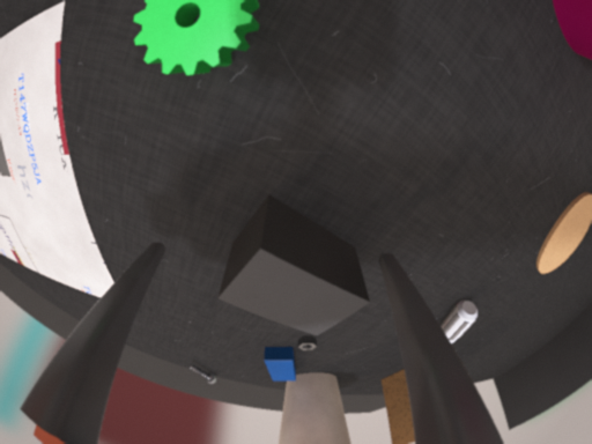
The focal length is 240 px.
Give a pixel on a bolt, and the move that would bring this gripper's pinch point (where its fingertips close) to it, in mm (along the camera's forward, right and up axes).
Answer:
(209, 376), offset (131, -87, -164)

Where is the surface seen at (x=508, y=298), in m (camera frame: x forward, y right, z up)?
(0.169, 0.212, -0.077)

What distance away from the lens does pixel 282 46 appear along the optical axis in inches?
2.66

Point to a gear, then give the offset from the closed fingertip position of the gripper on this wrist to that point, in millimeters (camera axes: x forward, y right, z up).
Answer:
[198,37], offset (-45, -17, 66)

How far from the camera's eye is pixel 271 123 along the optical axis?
3.31 inches

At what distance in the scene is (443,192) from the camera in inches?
3.99

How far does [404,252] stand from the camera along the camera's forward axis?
0.405 feet

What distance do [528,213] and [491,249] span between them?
0.037 m

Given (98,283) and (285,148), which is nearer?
(285,148)

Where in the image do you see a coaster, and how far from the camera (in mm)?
[562, 234], 116 mm

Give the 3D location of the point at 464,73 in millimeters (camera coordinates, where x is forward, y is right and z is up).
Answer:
(68, 68, 60)

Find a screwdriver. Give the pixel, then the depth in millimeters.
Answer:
(459, 319), 148 millimeters

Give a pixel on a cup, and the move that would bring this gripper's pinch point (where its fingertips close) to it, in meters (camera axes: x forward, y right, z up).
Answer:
(313, 412), offset (0.092, 0.029, -0.175)

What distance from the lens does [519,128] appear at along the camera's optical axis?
0.257 ft

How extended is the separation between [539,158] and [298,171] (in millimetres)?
140

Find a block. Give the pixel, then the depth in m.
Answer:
[293, 271], 0.080 m

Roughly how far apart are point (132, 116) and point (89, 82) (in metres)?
0.030

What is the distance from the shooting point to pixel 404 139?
0.286 feet

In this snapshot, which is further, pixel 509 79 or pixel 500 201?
pixel 500 201

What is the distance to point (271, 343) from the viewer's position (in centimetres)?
18.3

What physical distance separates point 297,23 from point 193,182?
0.075 metres

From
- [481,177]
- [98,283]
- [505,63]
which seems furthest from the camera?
[98,283]

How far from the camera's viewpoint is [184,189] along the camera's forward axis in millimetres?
99
